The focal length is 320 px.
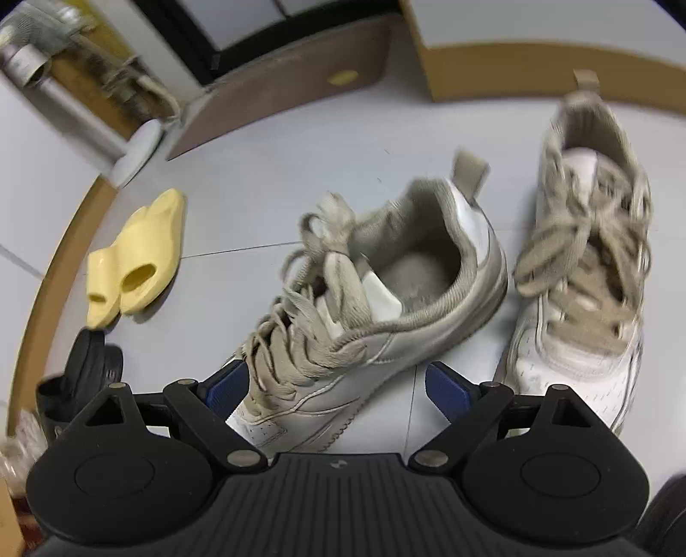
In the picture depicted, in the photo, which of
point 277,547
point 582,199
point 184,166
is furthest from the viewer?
point 184,166

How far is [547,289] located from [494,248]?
38 mm

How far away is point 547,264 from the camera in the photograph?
144mm

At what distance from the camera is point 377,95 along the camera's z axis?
1.411ft

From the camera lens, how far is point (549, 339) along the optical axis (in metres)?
0.15

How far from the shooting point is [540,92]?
0.29 metres

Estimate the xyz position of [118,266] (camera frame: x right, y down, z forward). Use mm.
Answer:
(-374, -42, 449)

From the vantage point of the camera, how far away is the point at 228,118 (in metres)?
0.63

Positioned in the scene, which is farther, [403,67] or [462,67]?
[403,67]

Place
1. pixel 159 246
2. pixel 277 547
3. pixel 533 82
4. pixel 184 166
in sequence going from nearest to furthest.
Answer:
pixel 277 547 < pixel 533 82 < pixel 159 246 < pixel 184 166

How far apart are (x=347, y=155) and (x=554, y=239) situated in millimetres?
305

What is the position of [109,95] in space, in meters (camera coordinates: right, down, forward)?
(-0.756, -0.646, 0.695)

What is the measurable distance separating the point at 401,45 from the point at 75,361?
2.861ft

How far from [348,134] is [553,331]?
368 mm

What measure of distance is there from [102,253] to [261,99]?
463 mm

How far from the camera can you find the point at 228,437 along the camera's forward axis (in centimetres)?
6.1

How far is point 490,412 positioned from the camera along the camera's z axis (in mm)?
75

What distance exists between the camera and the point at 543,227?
0.482 ft

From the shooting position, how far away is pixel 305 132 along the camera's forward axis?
0.46 metres

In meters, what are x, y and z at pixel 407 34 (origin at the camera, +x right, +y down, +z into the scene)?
(0.153, -0.567, 0.525)

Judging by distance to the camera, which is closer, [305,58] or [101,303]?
[101,303]

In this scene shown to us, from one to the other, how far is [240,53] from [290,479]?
3.489 ft

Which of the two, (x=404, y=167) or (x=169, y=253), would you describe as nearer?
(x=404, y=167)
